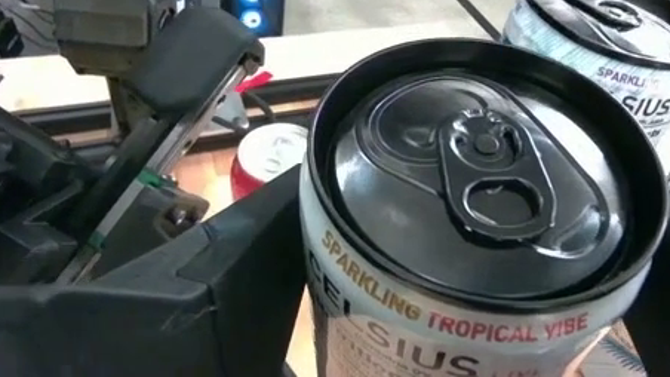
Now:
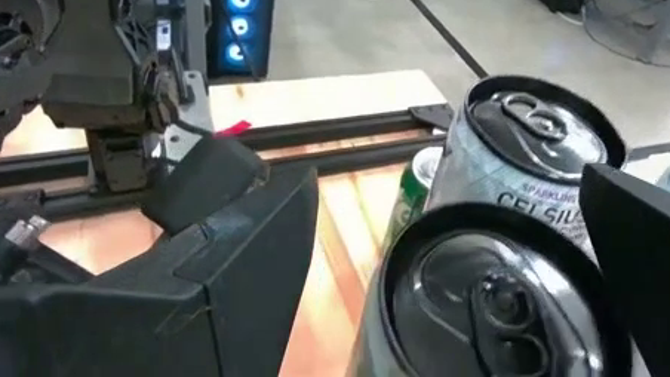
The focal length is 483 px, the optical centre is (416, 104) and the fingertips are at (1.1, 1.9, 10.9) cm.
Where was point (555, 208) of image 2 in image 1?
[634, 96]
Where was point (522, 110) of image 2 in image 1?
out of view
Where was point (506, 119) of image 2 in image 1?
[572, 7]
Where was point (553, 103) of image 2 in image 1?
out of view
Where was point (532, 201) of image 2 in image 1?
[609, 87]
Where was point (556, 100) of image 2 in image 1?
out of view
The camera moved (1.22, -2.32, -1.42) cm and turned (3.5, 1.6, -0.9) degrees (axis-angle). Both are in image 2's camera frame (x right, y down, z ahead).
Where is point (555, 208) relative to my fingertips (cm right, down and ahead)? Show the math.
In image 1: (634, 96)
Lens distortion: small
Without the rotation = (634, 96) rotated by (-3.5, -1.6, 0.9) degrees = (618, 129)
Shift in y = 129 - 208 = -79 px
Pixels from centre = 129 - 104 = 25 px
Depth = (focal length * move down - pixels from centre * move ahead) / shift = (483 * (-2.32) - 25 * (-1.42)) / (-79) = (-1120.56 - (-35.5)) / (-79) = -1085.06 / (-79) = 13.7 cm
Right of the camera = (x - centre x) * depth / focal length = (555 - 416) * 13.7 / 483 = 3.9 cm
Down from the camera = (y - centre y) * depth / focal length = (208 - 104) * 13.7 / 483 = 2.9 cm
Offset = (right, down, depth) - fingertips = (3.9, 2.9, 13.7) - (1.1, 1.9, 10.9) = (2.8, 1.0, 2.8) cm
Between the fingers? no
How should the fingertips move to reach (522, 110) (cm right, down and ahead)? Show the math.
In image 1: out of view, so can't triangulate
Depth by eye ~ 16.0 cm
Right of the camera = (x - centre x) * depth / focal length = (522 - 416) * 16.0 / 483 = 3.5 cm
Down from the camera = (y - centre y) * depth / focal length = (110 - 104) * 16.0 / 483 = 0.2 cm
Offset = (right, down, depth) - fingertips = (3.5, 0.2, 16.0) - (1.1, 1.9, 10.9) = (2.4, -1.7, 5.1) cm
Between the fingers? no
